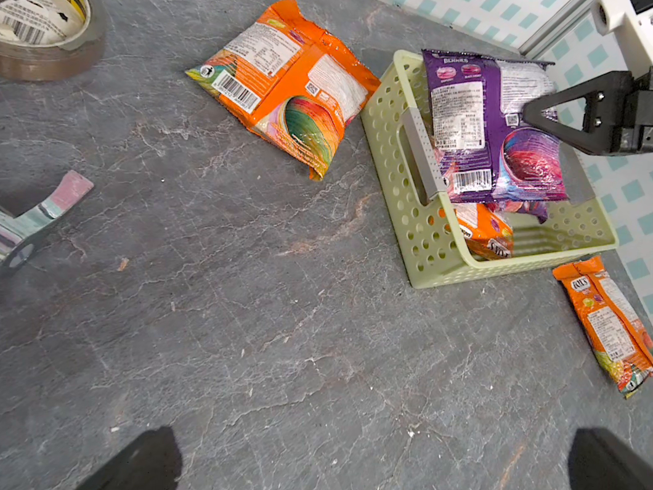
1. Would you need to add to the purple bag at <498, 158>'s x-coordinate to reach the centre's x?
(A) no
(B) yes
A
2. If the arm jogs its gripper a bit to the right in the camera image, does that move it away from or toward the tape roll at <13, 60>?
(A) away from
(B) toward
A
